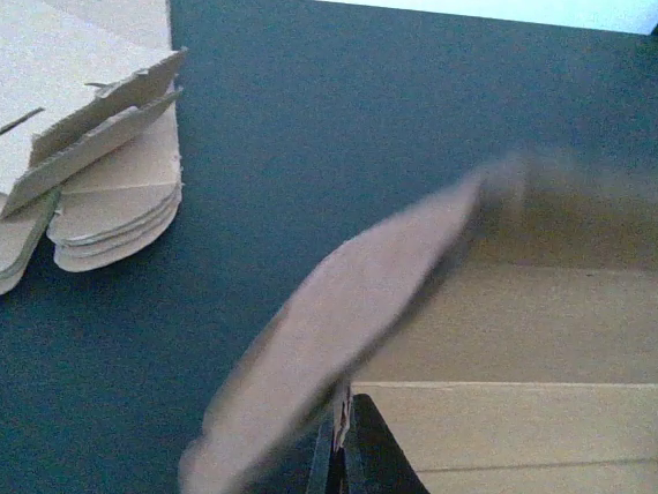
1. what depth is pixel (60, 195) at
Approximately 8.7 inches.
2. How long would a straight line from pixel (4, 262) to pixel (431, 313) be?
Approximately 7.1 inches.
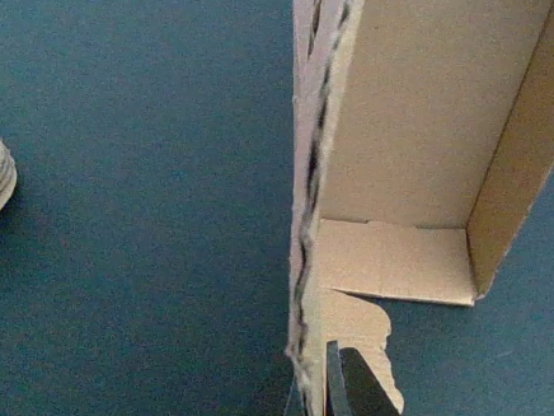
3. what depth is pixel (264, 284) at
Approximately 10.8 inches.
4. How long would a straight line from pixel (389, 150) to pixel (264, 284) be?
Approximately 3.8 inches.
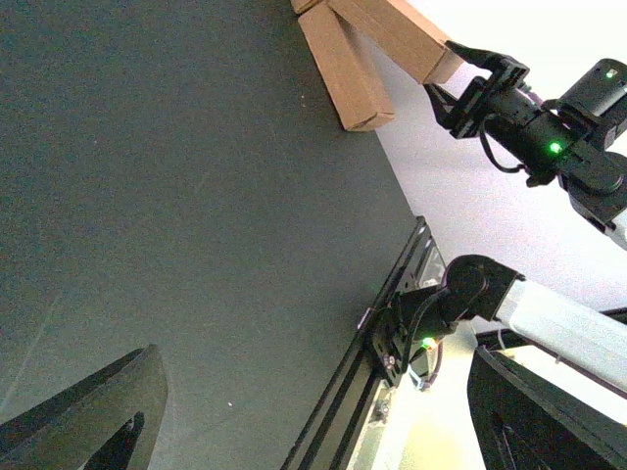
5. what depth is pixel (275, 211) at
Approximately 14.3 inches.
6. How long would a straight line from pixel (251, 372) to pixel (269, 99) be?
Approximately 11.2 inches.
